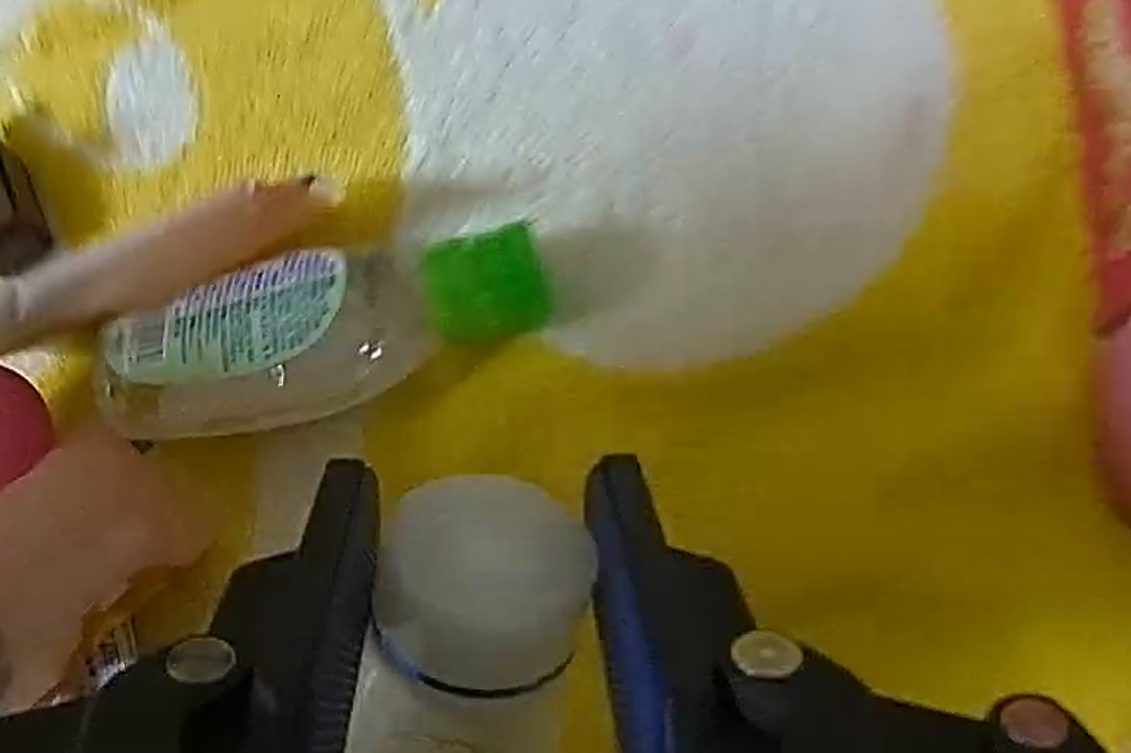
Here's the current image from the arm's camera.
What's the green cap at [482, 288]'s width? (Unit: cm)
Around 2.3 centimetres across.

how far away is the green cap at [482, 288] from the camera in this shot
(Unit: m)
Somewhere near 0.174 metres.

